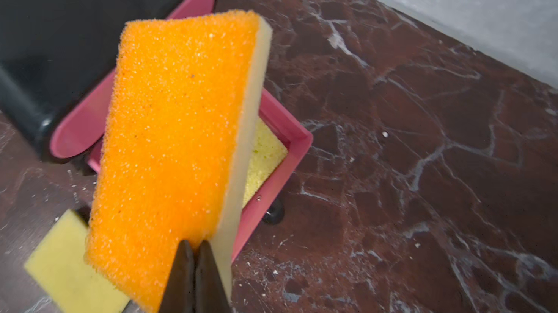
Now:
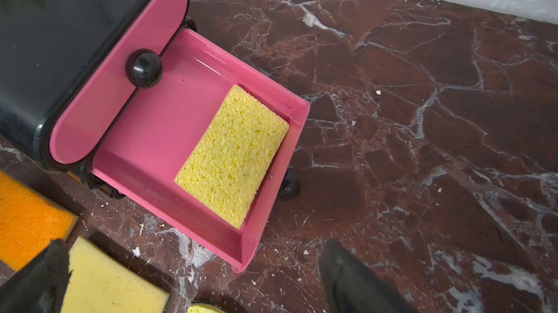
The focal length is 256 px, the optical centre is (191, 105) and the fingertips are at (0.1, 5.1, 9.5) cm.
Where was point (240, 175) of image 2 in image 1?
[229, 191]
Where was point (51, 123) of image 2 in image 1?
[55, 124]
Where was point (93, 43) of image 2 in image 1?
[108, 47]
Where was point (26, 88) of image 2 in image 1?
[36, 81]
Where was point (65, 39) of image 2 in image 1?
[81, 35]
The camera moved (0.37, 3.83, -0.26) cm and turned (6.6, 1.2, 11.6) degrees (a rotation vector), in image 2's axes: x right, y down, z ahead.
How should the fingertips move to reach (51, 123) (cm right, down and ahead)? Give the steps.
In image 1: (55, 124)
Lens distortion: small
Without the rotation = (55, 124) rotated by (-6.6, -1.2, -11.6) degrees = (55, 183)
Disparity in y = 183 − 123 = 60 px
Pixels from centre = 183 − 105 = 78 px
Depth = (focal length × move down − pixels from centre × move ahead) / disparity = (256 × 3.83 − 78 × (-0.26)) / 60 = (980.48 − (-20.28)) / 60 = 1000.76 / 60 = 16.7 cm
Right of the camera = (x − centre x) × depth / focal length = (51 − 191) × 16.7 / 256 = -9.1 cm
Down from the camera = (y − centre y) × depth / focal length = (123 − 105) × 16.7 / 256 = 1.2 cm
From the fingertips = (right, down, depth) − fingertips = (-9.1, 1.2, 16.7) − (0.1, 5.1, 9.5) = (-9.2, -3.9, 7.2) cm
If I closed now, would that point be between the fingertips? no
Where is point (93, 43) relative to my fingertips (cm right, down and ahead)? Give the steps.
In image 1: (108, 47)
Lens distortion: small
Without the rotation = (108, 47) rotated by (-6.6, -1.2, -11.6) degrees = (96, 95)
Disparity in y = 95 − 43 = 52 px
Pixels from centre = 95 − 105 = -10 px
Depth = (focal length × move down − pixels from centre × move ahead) / disparity = (256 × 3.83 − (-10) × (-0.26)) / 52 = (980.48 − 2.6) / 52 = 977.88 / 52 = 18.8 cm
Right of the camera ≈ -7.2 cm
Down from the camera ≈ -4.3 cm
From the fingertips = (right, down, depth) − fingertips = (-7.2, -4.3, 18.8) − (0.1, 5.1, 9.5) = (-7.3, -9.4, 9.3) cm
If I closed now, would that point be between the fingertips? no
